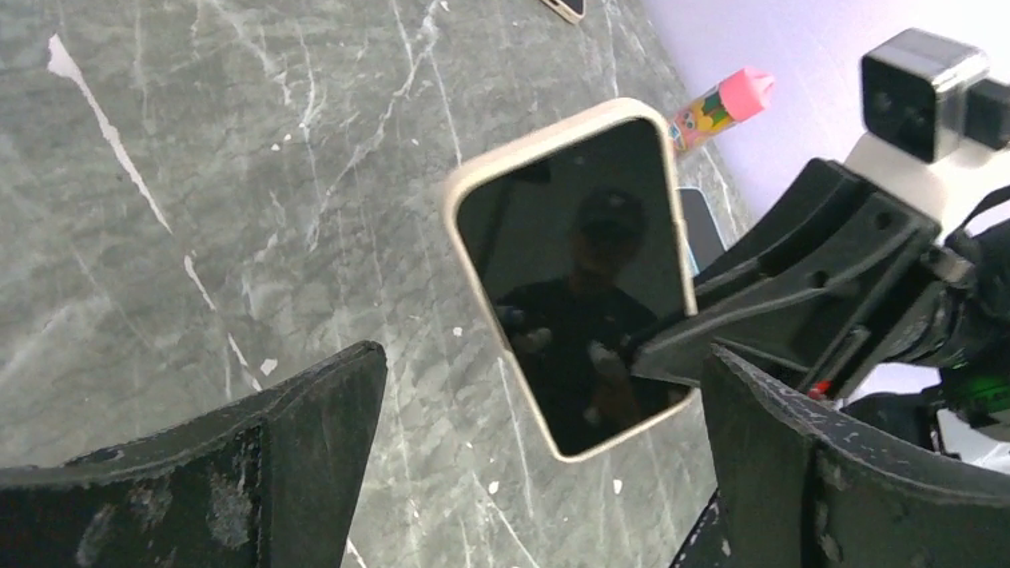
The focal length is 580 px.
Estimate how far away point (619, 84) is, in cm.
60.0
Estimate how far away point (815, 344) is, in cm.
24.3
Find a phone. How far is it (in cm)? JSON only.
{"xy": [564, 222], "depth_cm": 18.2}
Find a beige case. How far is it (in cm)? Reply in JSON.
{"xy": [564, 134], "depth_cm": 16.5}
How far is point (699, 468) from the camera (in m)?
0.476
